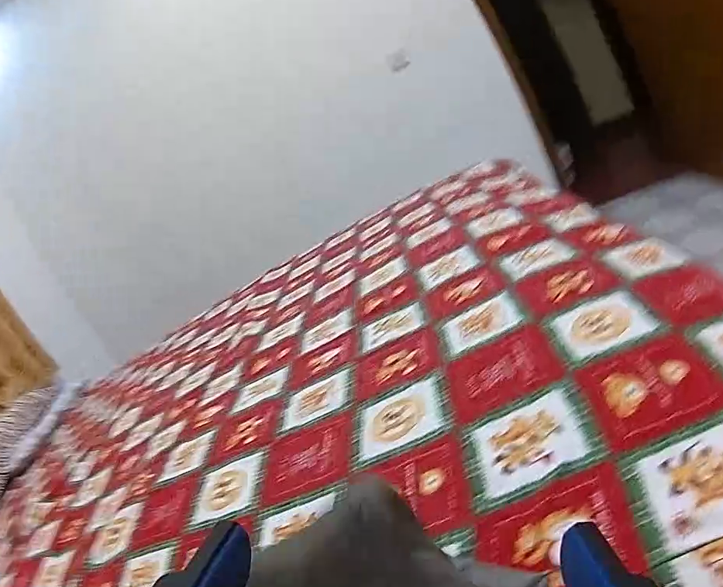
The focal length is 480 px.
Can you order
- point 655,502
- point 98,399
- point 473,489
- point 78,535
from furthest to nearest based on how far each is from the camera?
point 98,399 → point 78,535 → point 473,489 → point 655,502

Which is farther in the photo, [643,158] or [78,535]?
[643,158]

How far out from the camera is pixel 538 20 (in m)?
3.158

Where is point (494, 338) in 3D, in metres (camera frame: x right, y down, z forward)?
(0.125, 0.041, 0.440)

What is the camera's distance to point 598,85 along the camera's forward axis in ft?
11.161

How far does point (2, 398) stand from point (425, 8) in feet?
7.927

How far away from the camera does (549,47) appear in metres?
3.233

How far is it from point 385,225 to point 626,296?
29.40 inches

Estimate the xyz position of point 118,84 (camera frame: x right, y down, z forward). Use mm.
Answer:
(-1186, -1086, 1973)

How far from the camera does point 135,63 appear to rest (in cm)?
194.4

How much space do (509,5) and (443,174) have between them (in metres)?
2.135

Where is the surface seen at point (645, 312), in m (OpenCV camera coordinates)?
(0.240, 0.006, 0.356)

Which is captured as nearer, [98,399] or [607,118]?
[98,399]

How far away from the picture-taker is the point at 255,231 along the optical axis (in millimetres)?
2239

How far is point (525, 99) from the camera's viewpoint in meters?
2.026

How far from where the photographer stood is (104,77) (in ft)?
6.413

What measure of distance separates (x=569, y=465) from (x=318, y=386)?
1.086ft

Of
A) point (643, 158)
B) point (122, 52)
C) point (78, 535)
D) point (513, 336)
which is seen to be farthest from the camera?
point (643, 158)

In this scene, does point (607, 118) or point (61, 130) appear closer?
point (61, 130)

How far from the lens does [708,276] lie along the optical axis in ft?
1.169

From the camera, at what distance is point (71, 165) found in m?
2.093

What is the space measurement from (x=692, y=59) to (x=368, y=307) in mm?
2174

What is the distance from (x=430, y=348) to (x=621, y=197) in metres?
2.391
